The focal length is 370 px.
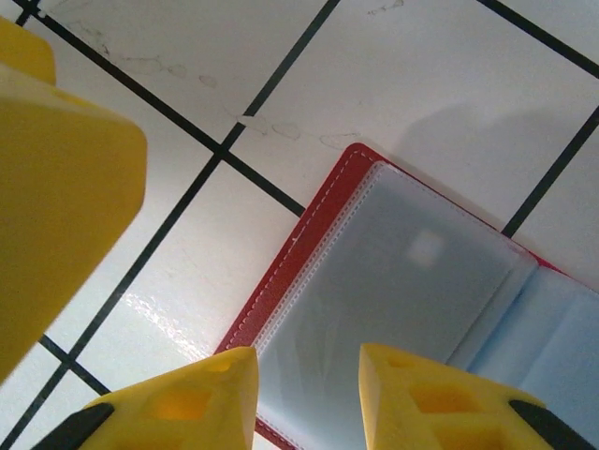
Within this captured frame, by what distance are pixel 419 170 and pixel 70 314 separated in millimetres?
142

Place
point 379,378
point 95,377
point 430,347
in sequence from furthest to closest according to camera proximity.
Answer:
point 95,377, point 430,347, point 379,378

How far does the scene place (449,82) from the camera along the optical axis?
0.131 m

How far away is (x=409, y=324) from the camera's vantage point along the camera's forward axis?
120 millimetres

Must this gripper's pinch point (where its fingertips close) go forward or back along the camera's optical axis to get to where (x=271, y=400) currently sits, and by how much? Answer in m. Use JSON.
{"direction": "forward", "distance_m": 0.031}

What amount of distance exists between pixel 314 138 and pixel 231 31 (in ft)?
0.171

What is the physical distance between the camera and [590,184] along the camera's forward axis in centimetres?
12.5

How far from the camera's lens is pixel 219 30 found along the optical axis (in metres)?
0.140

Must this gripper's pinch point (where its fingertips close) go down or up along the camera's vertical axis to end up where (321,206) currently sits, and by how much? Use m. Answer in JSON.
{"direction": "up", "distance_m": 0.042}

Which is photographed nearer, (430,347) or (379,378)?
(379,378)

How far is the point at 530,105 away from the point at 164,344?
0.157m

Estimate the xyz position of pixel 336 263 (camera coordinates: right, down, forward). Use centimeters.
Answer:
(1.2, 1.2, 12.4)

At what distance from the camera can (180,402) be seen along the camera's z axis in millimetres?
72

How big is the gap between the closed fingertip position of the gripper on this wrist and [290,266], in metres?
0.041

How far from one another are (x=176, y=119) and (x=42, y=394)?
118 millimetres

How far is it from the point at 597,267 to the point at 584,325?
0.023 m

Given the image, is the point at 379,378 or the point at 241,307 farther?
the point at 241,307

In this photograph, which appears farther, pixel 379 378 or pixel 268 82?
pixel 268 82

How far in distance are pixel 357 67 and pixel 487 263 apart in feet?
0.268

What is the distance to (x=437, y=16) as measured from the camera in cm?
13.2

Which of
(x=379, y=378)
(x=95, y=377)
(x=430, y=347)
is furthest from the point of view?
(x=95, y=377)

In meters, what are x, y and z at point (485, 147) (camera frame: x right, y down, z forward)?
(0.065, -0.028, 0.129)

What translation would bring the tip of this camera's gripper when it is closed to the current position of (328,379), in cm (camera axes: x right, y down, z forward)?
(0.7, 1.5, 2.9)

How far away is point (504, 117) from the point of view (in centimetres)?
12.8

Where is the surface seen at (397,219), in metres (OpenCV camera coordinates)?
(0.033, -0.003, 0.123)

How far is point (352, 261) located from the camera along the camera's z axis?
4.84 inches

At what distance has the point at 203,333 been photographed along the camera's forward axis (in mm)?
136
